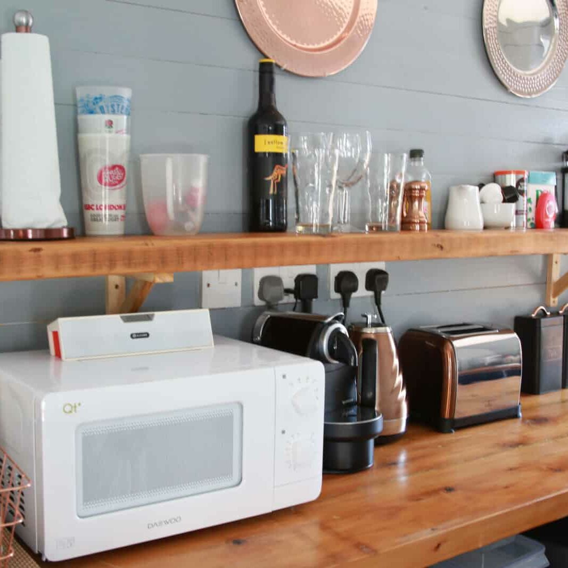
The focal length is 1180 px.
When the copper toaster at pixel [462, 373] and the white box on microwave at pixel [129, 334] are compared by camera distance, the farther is the copper toaster.
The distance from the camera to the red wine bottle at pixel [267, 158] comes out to 2.06 meters.
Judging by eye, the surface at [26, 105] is 1.75 meters from the camera.
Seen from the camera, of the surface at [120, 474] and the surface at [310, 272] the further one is the surface at [310, 272].
